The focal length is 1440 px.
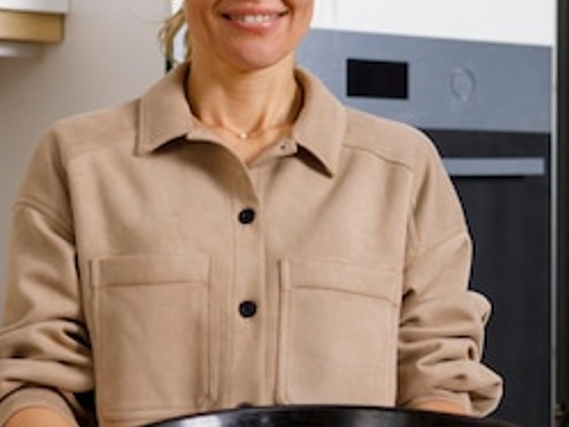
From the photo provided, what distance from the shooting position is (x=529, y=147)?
215cm

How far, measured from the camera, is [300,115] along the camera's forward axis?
4.78ft

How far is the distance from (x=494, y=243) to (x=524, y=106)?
0.21m

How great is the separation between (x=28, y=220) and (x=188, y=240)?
16 centimetres

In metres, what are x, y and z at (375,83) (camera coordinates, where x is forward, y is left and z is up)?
(2.01, -0.13, 0.18)

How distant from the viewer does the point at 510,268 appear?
2123 mm

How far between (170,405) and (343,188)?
0.28 meters

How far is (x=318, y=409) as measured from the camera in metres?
1.28

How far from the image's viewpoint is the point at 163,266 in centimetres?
139

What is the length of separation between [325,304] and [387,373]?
0.34ft

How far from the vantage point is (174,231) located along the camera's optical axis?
4.60 ft

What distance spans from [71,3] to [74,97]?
0.46 feet

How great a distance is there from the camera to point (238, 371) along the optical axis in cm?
139

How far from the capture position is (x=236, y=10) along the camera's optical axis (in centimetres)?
138

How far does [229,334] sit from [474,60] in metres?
0.86

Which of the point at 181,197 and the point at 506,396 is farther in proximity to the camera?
the point at 506,396

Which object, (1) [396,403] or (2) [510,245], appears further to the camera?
(2) [510,245]

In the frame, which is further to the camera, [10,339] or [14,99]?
[14,99]

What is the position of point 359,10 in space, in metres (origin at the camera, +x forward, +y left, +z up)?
(2.01, -0.10, 0.28)

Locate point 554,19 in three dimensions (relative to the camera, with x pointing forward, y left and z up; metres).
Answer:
(2.20, -0.41, 0.29)

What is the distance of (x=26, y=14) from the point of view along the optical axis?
2.12 meters
